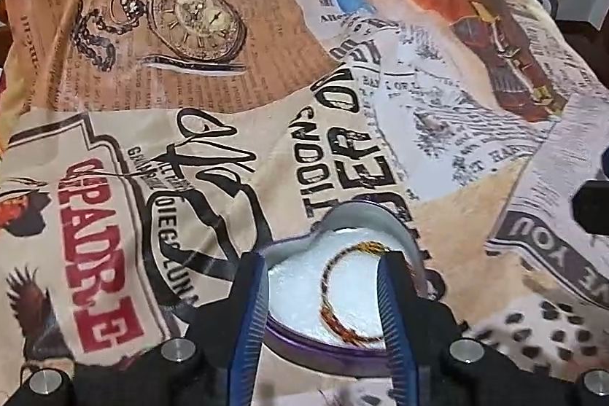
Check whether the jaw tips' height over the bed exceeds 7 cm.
yep
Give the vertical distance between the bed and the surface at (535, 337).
approx. 4.1 cm
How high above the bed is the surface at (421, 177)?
approx. 0.0 cm
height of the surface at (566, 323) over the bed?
approx. 4.4 cm
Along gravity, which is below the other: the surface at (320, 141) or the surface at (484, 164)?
the surface at (320, 141)
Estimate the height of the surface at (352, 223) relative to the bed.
approx. 1.9 cm
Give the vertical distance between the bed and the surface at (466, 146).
approx. 1.9 cm
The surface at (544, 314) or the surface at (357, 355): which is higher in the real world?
the surface at (544, 314)
